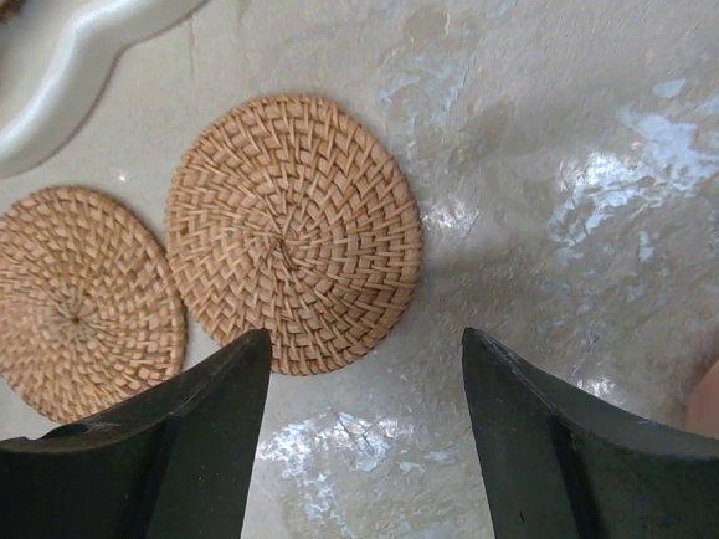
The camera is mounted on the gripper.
Question: The surface at column 173, row 335 to the surface at column 358, row 534, how far? Roughly is fine.
Answer: 107mm

Question: Of the surface at column 140, row 508 and the surface at column 591, row 189, which one is farther from the camera?
Answer: the surface at column 591, row 189

Question: Which one is closer up, the surface at column 358, row 534 or the surface at column 491, row 153?
Answer: the surface at column 491, row 153

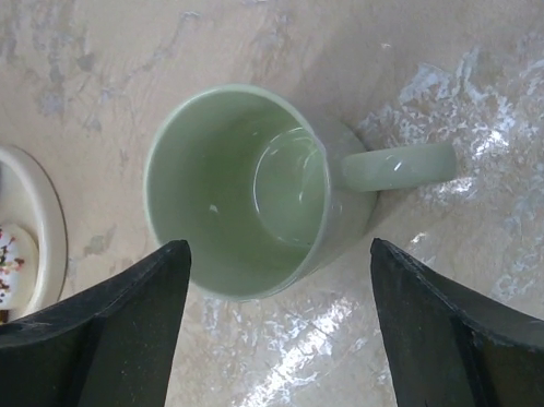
Question: The surface at column 9, row 316 to the surface at column 92, row 253, how far? Roughly is fine.
Answer: 119mm

Question: Of the surface at column 92, row 253 and the surface at column 412, row 202, which one is farther from the camera?
Answer: the surface at column 92, row 253

Question: Which one is closer up, the surface at column 69, row 256 or the surface at column 48, row 369?
Answer: the surface at column 48, row 369

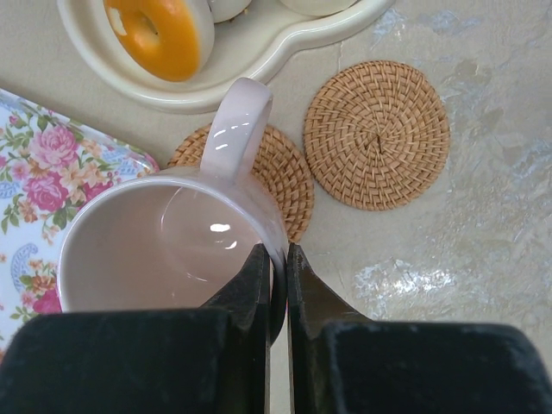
Question: The surface at column 293, row 195 to the surface at column 491, row 179, how far? Roughly is fine.
Answer: 137mm

Question: Of the surface at column 132, row 284 and the surface at column 293, row 195, which one is farther from the camera?
Answer: the surface at column 293, row 195

